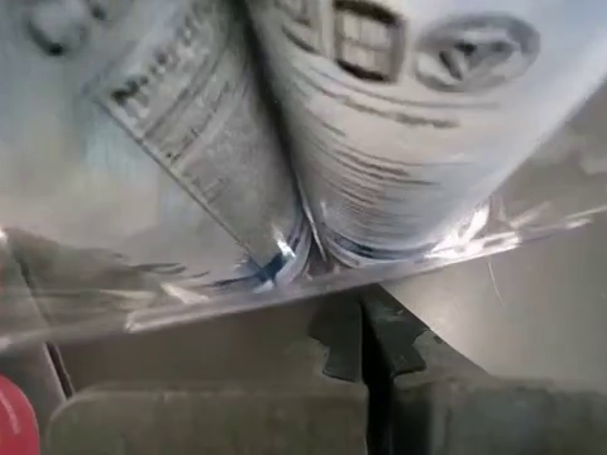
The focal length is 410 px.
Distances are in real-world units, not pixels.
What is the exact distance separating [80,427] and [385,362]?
0.048m

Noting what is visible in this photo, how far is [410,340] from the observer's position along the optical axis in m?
0.071

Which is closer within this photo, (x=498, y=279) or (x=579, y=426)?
(x=579, y=426)

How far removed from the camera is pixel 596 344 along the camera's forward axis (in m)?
0.161

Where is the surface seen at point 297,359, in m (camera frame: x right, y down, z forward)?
(-0.001, 0.021, 0.066)

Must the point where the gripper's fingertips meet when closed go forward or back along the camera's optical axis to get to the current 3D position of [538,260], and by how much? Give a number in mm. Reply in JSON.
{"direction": "forward", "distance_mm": 62}

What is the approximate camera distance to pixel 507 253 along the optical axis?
172mm

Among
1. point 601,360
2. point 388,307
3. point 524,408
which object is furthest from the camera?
point 601,360

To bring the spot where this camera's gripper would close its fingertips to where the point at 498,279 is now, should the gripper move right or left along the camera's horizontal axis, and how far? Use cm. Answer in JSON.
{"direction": "right", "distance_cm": 7.1}

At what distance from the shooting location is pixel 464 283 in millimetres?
172

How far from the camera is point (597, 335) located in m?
0.161

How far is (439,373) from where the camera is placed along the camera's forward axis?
60 millimetres

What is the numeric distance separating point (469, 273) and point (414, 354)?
11.8cm

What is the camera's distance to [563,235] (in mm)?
170

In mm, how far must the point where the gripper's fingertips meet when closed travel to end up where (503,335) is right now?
94

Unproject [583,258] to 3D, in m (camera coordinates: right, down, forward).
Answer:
(0.117, 0.013, 0.168)

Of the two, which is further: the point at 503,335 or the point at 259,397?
the point at 503,335

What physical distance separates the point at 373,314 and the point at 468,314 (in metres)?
0.103

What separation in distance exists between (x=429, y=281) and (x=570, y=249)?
6.1 centimetres

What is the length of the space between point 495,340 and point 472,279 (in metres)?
0.026

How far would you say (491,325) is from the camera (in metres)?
0.167

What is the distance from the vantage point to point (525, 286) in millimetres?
169

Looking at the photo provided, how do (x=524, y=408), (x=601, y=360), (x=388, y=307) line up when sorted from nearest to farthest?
(x=524, y=408), (x=388, y=307), (x=601, y=360)

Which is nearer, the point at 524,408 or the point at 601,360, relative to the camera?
the point at 524,408

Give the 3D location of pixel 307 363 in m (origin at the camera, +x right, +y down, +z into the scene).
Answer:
(0.001, 0.021, 0.064)

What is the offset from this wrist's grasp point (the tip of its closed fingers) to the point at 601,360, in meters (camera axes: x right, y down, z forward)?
(0.106, 0.034, 0.050)
